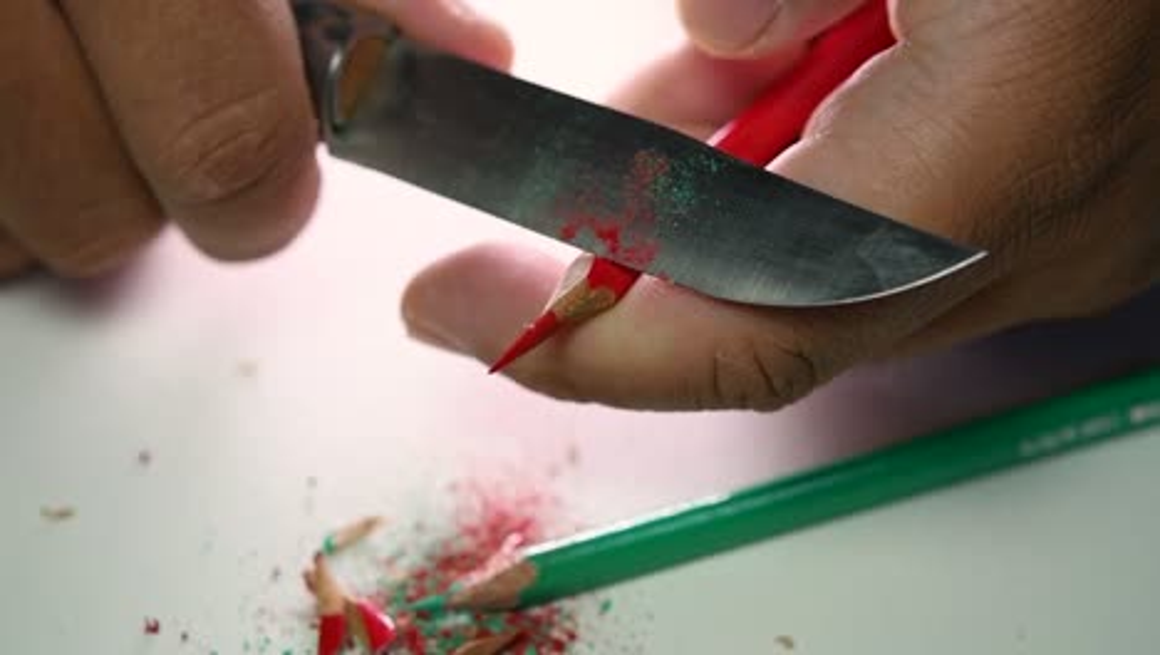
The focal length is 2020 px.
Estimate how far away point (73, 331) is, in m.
0.308
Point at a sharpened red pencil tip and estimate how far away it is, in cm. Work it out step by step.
Position in the image: (529, 341)
Edges: (489, 373), (556, 316)
Size in pixels = sqrt((556 - 489)^2 + (373 - 316)^2) = 88 px
Physical size: about 1.1 cm
Distance = focal length * physical size / size in pixels = 2020 * 1.1 / 88 = 25.2 cm
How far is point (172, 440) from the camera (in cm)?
29.1
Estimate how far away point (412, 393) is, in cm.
29.9
